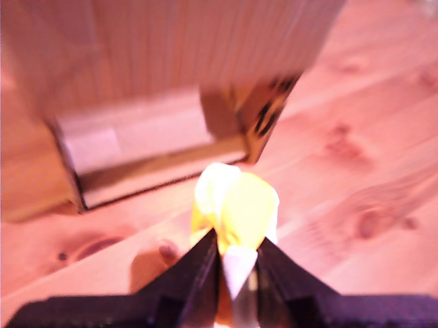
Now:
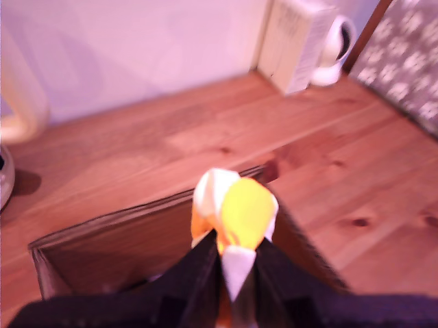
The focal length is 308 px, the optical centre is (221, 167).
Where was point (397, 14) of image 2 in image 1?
out of view
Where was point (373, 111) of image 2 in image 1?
out of view
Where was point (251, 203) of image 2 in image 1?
moved
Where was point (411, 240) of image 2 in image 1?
[402, 89]
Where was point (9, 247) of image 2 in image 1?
out of view
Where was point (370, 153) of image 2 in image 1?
[366, 18]
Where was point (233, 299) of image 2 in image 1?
moved
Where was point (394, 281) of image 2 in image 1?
[381, 118]
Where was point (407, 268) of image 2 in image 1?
[396, 110]
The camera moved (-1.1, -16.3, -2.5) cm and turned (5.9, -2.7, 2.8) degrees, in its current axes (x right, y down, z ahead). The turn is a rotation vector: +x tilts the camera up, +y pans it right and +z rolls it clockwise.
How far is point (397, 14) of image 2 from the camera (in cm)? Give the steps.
Match in image 1: out of view, so can't triangulate
Estimated depth ~ 57.0 cm
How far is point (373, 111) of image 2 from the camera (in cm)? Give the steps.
Match in image 1: out of view, so can't triangulate
Estimated depth ~ 58.0 cm
